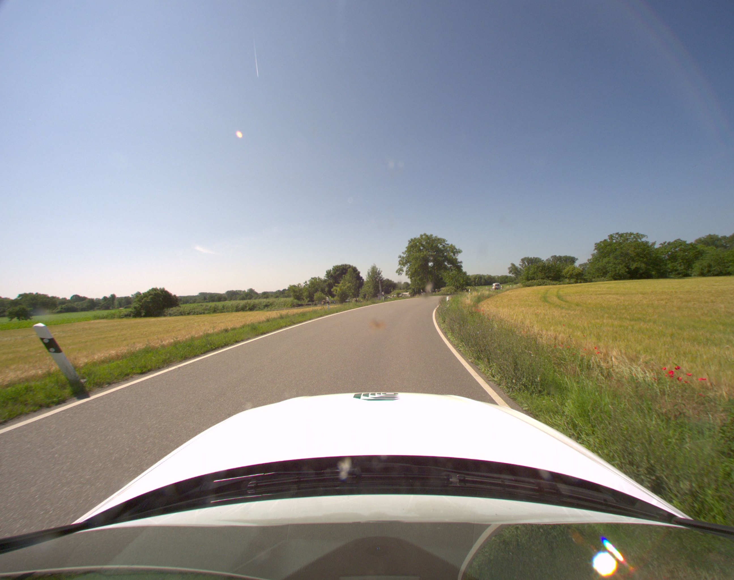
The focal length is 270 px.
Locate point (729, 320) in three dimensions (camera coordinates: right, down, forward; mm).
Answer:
(14177, 1246, 10907)

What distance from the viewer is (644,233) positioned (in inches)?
2816

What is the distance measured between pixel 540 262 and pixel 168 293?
102 metres

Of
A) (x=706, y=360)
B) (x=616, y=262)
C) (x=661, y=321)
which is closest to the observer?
(x=706, y=360)

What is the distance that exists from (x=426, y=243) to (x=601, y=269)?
186 feet

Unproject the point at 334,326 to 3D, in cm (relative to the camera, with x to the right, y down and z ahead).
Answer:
(-155, 153, 1129)

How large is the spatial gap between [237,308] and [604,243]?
97397mm

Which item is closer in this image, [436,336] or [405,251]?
[436,336]

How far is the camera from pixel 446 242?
5319 cm

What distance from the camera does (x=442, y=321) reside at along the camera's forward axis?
11.6 meters

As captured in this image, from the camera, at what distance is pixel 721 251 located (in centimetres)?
7008

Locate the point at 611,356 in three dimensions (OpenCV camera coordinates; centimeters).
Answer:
(502, 142, 576)

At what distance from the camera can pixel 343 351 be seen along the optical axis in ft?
22.2

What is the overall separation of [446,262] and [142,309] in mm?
72124

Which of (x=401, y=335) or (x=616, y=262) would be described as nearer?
(x=401, y=335)

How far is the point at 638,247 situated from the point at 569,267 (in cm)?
1930

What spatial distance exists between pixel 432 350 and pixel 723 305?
19550 mm

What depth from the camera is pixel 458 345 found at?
716cm

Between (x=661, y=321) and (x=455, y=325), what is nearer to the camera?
(x=455, y=325)

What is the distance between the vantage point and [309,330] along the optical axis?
399 inches

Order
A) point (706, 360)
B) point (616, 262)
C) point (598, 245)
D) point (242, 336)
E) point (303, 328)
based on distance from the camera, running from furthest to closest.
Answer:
point (598, 245), point (616, 262), point (303, 328), point (242, 336), point (706, 360)

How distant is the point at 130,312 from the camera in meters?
65.0

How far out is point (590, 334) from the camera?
31.6ft
